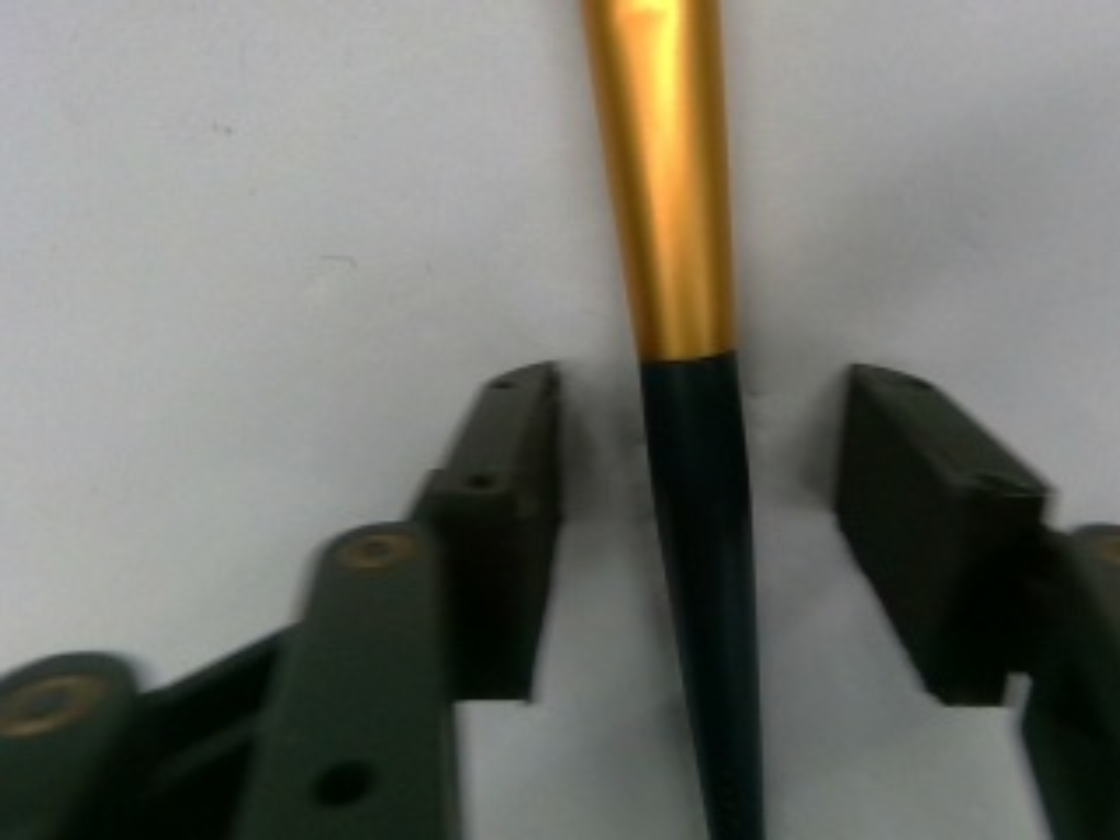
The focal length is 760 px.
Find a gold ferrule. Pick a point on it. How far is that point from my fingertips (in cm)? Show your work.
Where the fingertips would meet: at (694, 433), depth ≈ 11.2 cm
Gold ferrule: at (649, 36), depth ≈ 8.8 cm
Forward = object depth - fingertip depth = 8.8 - 11.2 = -2.4 cm
Right of the fingertips ≈ -0.7 cm
Down from the fingertips ≈ -4.6 cm
Straight-line distance = √(forward² + right² + down²) = √((-2.4)² + (-0.7)² + (-4.6)²) = 5.2 cm
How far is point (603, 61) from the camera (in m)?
0.090
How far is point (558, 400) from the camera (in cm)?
10.8
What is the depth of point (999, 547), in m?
0.071
